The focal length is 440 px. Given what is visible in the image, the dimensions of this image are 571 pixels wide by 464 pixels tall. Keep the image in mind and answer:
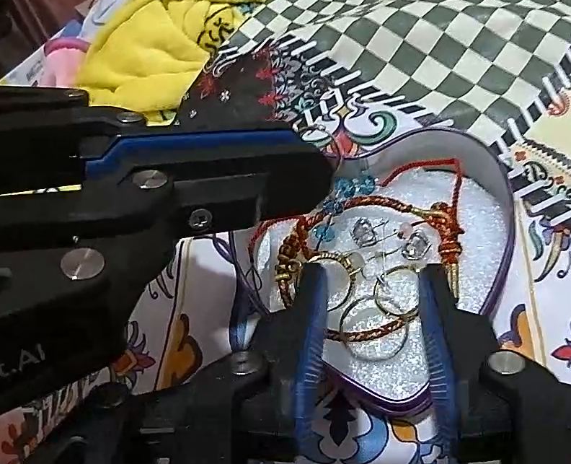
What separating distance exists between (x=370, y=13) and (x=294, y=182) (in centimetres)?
15.5

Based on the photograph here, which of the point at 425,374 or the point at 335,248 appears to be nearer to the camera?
the point at 425,374

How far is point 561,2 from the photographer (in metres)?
0.18

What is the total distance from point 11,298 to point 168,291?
0.14 metres

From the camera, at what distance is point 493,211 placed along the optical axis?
5.50 inches

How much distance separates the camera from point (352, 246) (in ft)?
0.50

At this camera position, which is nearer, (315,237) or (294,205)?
(294,205)

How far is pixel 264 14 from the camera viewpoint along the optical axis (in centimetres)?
31.1

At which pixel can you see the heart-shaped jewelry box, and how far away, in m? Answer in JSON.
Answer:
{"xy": [501, 259], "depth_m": 0.131}

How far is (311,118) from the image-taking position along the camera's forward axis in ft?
0.70

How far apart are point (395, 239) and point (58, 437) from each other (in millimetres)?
121

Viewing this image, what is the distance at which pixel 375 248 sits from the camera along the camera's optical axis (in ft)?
0.49

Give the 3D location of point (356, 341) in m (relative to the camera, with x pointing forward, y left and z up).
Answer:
(0.138, -0.022, -0.035)

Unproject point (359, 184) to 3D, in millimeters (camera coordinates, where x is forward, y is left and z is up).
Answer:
(162, -27, 17)

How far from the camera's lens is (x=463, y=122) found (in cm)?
18.2

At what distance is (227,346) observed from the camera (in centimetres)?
16.6

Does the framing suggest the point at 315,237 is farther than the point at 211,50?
No

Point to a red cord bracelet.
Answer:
(458, 193)

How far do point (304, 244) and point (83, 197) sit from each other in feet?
0.31
